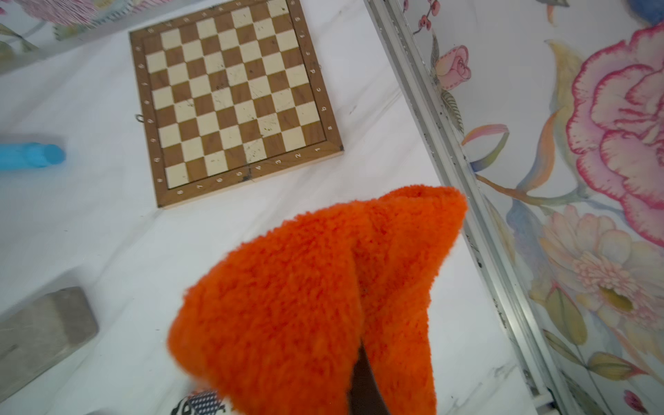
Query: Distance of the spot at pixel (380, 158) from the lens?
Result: 29.9 cm
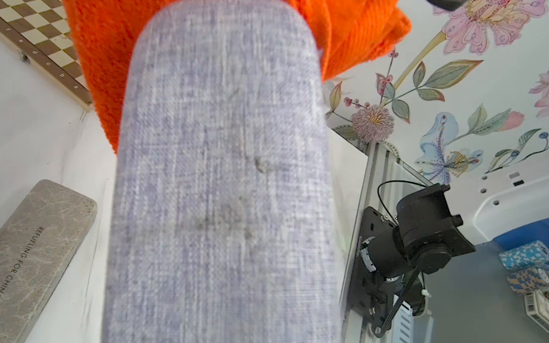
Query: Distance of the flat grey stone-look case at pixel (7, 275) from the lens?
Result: 21.2 cm
